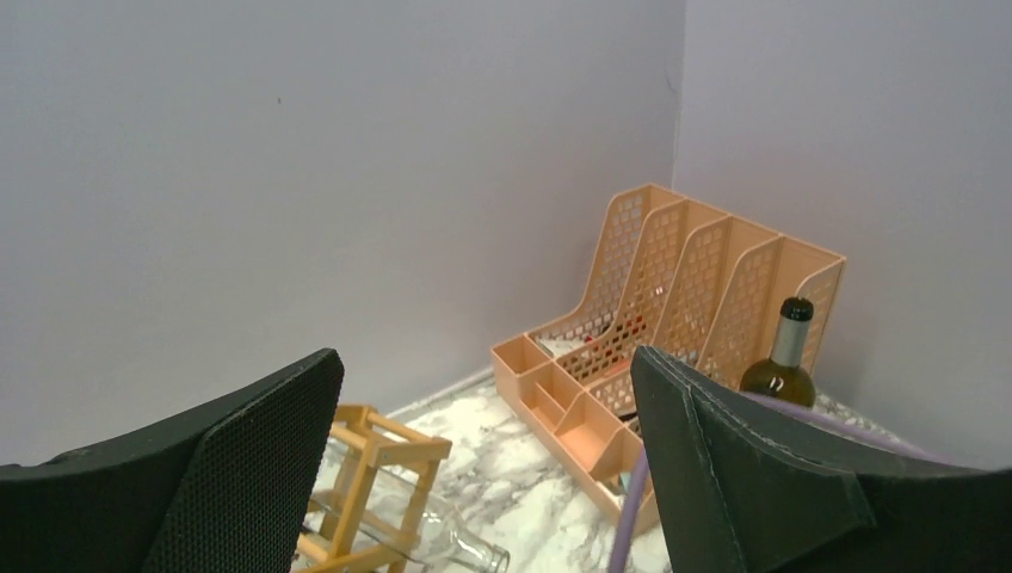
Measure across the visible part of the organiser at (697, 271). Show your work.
Physical span ≈ 42.2 cm
Opposite edges: (538, 437), (773, 230)
Apparent span = sqrt((773 - 538)^2 + (437 - 230)^2) = 313 px
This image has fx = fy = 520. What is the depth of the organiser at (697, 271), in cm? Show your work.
Depth = focal length * physical span / apparent span = 520 * 42.2 / 313 = 70.1 cm
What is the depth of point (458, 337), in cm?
84.5
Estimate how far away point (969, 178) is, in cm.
58.4
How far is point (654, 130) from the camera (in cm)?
87.9
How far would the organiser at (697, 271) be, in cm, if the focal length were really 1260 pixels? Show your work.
Depth = focal length * physical span / apparent span = 1260 * 42.2 / 313 = 169.9 cm
